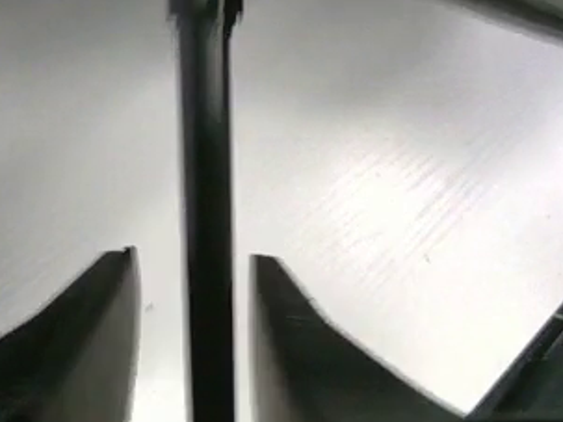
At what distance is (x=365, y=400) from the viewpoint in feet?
0.269

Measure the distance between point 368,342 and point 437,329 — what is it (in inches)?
1.52

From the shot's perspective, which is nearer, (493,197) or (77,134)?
(77,134)

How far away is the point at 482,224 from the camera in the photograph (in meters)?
0.426

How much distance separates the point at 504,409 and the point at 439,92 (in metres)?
0.165

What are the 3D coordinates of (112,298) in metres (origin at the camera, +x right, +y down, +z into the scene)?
(-0.025, 0.013, 0.116)

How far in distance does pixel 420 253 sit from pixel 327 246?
0.051 m

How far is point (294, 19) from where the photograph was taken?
1.321 ft

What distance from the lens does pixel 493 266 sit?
42.5 cm

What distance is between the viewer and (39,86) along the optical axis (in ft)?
1.148

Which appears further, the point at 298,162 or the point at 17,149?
the point at 298,162

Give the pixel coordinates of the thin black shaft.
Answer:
(205, 149)

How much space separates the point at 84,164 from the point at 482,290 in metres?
0.210

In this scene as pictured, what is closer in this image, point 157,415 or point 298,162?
point 157,415

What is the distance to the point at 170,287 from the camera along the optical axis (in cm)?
35.8

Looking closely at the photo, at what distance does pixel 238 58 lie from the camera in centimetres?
38.8

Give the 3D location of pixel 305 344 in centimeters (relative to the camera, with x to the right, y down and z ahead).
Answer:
(0.3, 1.6, 9.9)

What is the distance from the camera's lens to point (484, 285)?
1.383 ft
